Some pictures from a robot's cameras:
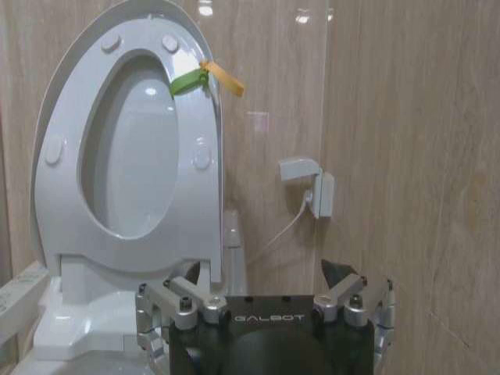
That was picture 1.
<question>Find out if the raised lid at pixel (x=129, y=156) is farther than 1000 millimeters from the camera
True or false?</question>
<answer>false</answer>
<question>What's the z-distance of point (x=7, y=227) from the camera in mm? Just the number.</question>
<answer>848</answer>
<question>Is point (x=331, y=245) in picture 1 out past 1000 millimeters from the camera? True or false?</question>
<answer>false</answer>
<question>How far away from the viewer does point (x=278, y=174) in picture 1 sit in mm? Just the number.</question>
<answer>867</answer>
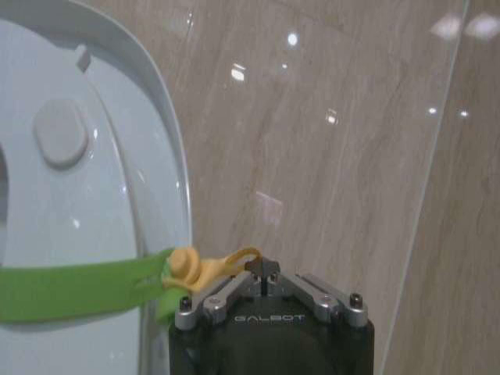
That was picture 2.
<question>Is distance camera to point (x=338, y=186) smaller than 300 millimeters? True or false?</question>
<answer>false</answer>
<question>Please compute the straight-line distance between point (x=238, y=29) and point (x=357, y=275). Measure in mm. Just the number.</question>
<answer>514</answer>
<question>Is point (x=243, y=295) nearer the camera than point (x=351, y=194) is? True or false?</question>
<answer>true</answer>
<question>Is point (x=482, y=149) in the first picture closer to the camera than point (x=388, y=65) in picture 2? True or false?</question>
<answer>true</answer>
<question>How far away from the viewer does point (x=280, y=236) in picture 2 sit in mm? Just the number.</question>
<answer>583</answer>
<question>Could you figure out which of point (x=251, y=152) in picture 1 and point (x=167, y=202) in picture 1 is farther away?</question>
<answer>point (x=251, y=152) in picture 1</answer>
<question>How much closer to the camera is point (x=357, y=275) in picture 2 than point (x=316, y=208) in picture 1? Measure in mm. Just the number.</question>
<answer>173</answer>
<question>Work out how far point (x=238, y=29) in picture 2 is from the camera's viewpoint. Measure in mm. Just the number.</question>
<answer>606</answer>
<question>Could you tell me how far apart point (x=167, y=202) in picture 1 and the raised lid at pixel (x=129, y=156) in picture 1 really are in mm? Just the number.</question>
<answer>115</answer>
